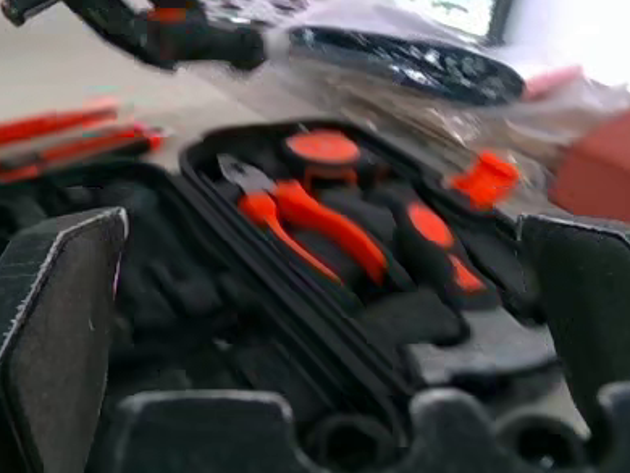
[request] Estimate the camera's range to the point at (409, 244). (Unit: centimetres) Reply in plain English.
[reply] From the lens, the point at (409, 244) is about 33.1 cm away.
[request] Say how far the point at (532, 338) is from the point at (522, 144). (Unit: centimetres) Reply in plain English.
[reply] The real-world distance between the point at (532, 338) and the point at (522, 144) is approximately 21.7 cm.
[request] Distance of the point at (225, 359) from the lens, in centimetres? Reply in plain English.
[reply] In this image, the depth of the point at (225, 359) is roughly 26.9 cm.
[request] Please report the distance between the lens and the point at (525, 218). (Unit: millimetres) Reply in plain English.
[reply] In this image, the depth of the point at (525, 218) is roughly 101 mm.
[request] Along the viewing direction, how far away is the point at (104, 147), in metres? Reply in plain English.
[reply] The camera sees the point at (104, 147) at a depth of 0.423 m.
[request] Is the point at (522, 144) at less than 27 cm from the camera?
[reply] no
